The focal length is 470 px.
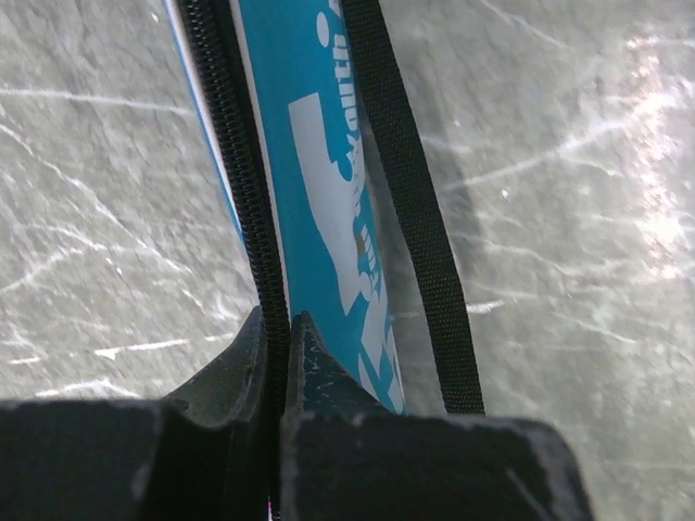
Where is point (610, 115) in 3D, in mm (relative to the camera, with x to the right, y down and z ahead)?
(125, -69, 234)

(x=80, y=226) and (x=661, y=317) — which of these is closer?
(x=661, y=317)

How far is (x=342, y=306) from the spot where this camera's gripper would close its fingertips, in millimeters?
27

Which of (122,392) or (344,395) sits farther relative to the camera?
(122,392)

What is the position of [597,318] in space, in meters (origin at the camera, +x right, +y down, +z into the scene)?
(0.146, 0.034, 0.286)

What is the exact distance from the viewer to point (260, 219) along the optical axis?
109 millimetres

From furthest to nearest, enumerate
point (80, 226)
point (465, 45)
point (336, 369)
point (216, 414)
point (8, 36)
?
point (80, 226) → point (8, 36) → point (465, 45) → point (336, 369) → point (216, 414)

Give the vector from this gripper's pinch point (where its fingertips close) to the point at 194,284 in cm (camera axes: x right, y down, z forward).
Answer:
(-9.1, -0.1, 18.2)

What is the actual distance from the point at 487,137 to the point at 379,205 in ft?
0.218

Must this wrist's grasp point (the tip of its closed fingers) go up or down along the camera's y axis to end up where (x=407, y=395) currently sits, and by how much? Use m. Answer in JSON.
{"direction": "down", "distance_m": 0.079}

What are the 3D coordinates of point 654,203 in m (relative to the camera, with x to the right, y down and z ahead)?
(0.155, -0.029, 0.250)

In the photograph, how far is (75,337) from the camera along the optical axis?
0.382 metres

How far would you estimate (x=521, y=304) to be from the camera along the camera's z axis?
29.0cm

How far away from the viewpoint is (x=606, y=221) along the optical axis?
0.847ft

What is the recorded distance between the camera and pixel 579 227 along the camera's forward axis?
0.262 metres

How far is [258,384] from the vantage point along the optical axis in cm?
8.6

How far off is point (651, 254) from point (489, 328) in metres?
0.095

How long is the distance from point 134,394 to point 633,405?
38.3 centimetres

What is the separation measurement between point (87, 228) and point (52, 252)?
46mm

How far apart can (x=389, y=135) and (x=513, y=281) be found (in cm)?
12.4

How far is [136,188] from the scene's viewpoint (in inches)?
11.86

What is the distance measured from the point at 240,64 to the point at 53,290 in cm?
34.2

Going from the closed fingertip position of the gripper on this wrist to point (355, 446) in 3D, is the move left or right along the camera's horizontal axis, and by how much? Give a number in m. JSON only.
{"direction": "right", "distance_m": 0.020}

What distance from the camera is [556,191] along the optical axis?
256 millimetres

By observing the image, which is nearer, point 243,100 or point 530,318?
point 243,100

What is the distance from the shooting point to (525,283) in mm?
284

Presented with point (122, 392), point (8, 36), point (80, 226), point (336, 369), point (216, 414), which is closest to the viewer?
point (216, 414)
